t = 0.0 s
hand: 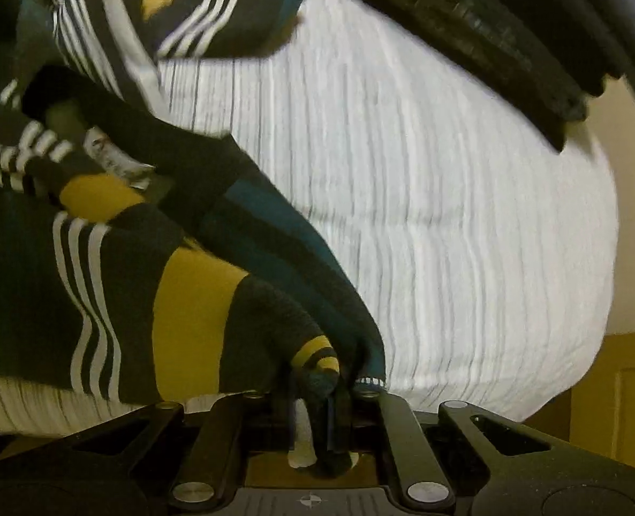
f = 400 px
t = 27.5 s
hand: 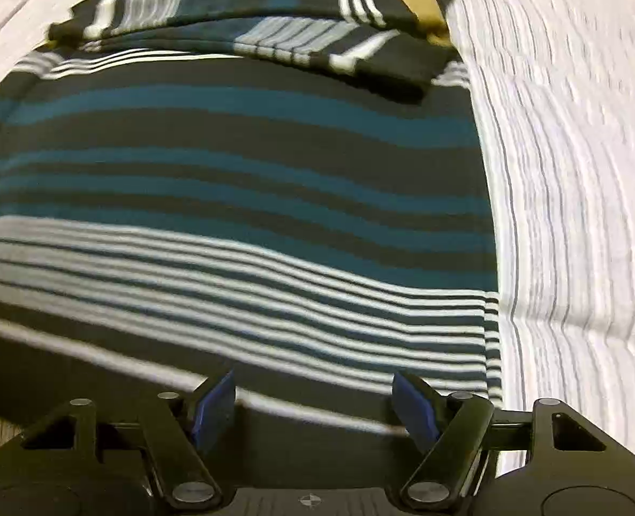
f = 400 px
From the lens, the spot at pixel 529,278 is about 17.4 cm away.
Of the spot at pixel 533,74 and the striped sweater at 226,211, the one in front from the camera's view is the striped sweater at 226,211.
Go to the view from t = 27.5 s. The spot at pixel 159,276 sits 17.9 cm from the camera.
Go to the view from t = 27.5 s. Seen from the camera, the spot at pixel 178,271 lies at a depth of 18.0 cm.
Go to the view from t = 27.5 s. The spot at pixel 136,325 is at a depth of 17.1 cm.
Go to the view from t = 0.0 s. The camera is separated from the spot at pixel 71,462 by 5.6 cm.
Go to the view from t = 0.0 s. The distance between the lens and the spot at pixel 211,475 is 6.0 cm.
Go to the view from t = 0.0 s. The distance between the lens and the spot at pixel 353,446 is 9.1 cm.
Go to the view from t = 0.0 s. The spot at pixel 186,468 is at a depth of 6.2 cm.
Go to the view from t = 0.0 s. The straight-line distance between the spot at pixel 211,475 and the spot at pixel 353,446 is 4.2 cm.
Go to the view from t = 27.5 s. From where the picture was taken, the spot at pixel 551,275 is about 17.4 cm away.
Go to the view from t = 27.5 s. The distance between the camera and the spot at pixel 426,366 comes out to 16.5 cm.
